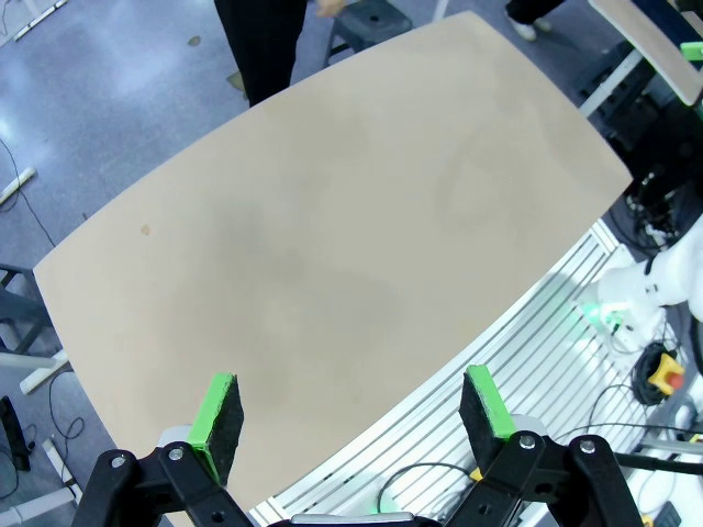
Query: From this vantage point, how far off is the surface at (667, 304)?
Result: 24.7 inches.
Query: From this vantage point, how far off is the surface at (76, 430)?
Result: 51.3 inches.
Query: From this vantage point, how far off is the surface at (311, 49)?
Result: 74.3 inches.
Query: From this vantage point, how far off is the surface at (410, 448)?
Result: 28.5 inches.
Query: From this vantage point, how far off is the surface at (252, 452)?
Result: 22.6 inches.
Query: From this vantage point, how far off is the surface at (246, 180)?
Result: 27.1 inches.
